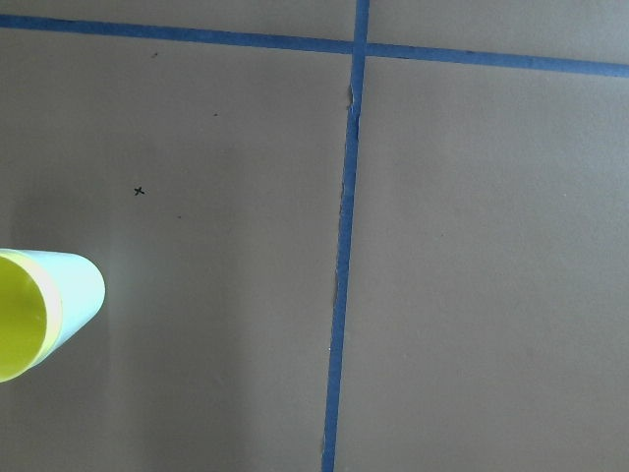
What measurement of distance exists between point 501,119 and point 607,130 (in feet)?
0.291

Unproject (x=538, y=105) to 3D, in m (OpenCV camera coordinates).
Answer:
(0.179, -0.104, 0.366)

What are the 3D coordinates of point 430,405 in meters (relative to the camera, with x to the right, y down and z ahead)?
(0.095, 0.141, 0.375)

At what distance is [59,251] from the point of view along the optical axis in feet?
1.175

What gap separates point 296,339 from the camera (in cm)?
36.9

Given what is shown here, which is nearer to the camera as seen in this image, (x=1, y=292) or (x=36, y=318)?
(x=1, y=292)

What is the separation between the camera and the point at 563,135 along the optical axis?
14.47 inches

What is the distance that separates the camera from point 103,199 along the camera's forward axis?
358 millimetres

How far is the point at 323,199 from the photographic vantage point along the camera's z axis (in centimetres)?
36.4

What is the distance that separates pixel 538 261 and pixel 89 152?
0.369 metres

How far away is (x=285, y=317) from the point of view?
367 millimetres

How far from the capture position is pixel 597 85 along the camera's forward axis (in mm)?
367

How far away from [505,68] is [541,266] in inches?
6.42

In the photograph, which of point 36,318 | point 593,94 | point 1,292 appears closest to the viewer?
point 1,292

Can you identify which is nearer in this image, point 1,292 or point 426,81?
point 1,292

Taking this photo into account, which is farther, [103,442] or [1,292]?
[103,442]

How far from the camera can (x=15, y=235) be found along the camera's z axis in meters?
0.356

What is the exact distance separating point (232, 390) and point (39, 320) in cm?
15.6

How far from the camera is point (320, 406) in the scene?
1.221ft

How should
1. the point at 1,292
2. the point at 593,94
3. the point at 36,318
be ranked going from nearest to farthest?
1. the point at 1,292
2. the point at 36,318
3. the point at 593,94

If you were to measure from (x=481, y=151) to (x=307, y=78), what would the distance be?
151 millimetres

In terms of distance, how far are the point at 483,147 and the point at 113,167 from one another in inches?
11.57

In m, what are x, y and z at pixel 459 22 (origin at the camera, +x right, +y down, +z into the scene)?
(0.114, -0.168, 0.360)
